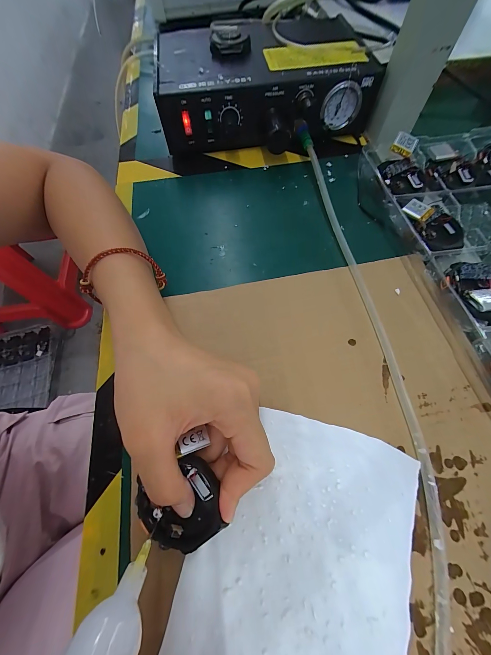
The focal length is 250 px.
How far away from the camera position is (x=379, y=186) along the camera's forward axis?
26.1cm

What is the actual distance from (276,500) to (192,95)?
14.32 inches

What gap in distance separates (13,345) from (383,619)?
4.199 ft

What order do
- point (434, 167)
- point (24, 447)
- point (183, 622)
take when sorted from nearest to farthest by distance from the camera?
point (183, 622)
point (434, 167)
point (24, 447)

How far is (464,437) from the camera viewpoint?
169 mm

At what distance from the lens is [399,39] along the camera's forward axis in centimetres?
23.6

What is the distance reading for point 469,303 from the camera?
0.642ft

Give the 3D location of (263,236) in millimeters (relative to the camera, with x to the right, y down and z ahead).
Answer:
(18, -93, 254)

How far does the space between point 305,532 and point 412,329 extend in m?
0.17

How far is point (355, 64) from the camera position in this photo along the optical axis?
26.5cm

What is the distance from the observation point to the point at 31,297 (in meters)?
0.86

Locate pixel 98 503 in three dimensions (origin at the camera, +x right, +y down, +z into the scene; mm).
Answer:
(-95, 114, 162)

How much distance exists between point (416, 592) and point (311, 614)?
6.0 centimetres

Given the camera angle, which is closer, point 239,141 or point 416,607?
point 416,607

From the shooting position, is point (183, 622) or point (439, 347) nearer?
point (183, 622)

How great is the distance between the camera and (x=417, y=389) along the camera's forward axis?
0.602ft

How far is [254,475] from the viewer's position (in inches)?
5.03

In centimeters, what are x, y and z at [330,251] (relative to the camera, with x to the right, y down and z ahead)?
(8.3, -7.4, 24.1)

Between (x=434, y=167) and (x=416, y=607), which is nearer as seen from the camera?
(x=416, y=607)

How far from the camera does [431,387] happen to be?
0.18 m

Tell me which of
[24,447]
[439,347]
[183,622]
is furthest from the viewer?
[24,447]

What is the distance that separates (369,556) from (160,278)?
9.24 inches

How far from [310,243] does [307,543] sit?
23.9 cm
